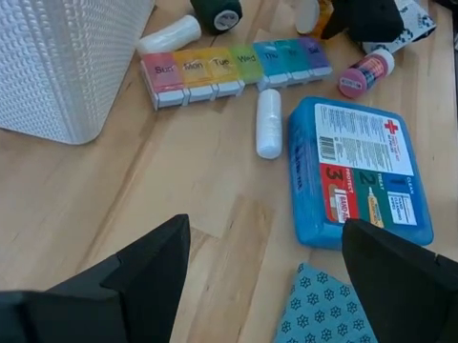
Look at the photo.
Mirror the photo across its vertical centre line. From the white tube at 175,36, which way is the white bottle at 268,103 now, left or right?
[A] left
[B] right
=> [A]
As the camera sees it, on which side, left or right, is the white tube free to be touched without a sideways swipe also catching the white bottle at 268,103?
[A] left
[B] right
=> [A]
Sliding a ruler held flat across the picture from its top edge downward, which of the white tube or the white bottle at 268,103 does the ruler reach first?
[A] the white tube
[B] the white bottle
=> [A]
